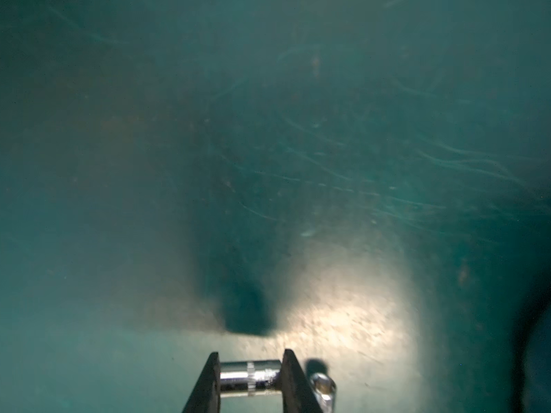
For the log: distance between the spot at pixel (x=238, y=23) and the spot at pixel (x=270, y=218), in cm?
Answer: ~6.7 centimetres
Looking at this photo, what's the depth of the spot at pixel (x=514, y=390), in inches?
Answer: ~4.6 inches
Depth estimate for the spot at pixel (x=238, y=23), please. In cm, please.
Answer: ~8.2 centimetres
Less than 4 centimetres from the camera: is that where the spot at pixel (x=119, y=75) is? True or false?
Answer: false
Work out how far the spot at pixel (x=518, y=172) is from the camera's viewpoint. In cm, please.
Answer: ~9.8 centimetres
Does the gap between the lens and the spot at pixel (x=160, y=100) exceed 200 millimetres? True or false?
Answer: false
